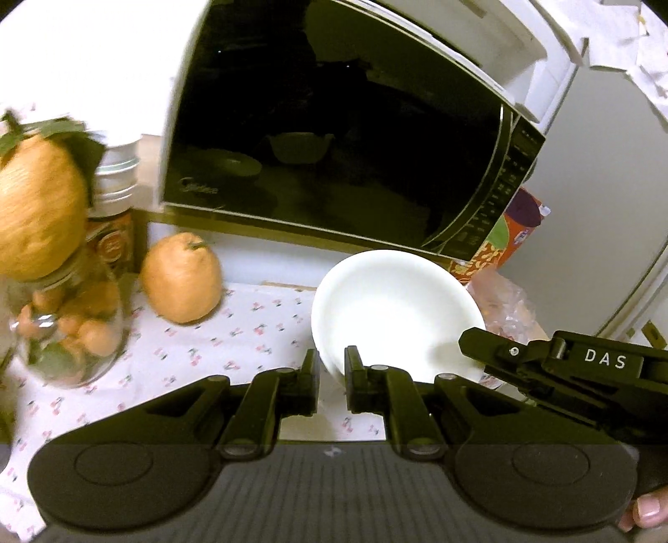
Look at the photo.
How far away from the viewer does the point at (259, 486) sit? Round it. 0.05m
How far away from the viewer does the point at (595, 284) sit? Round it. 0.52m
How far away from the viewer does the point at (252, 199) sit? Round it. 0.30m
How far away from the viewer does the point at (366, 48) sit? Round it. 0.22m
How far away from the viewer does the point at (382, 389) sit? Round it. 0.10m
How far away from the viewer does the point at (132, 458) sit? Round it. 0.05m
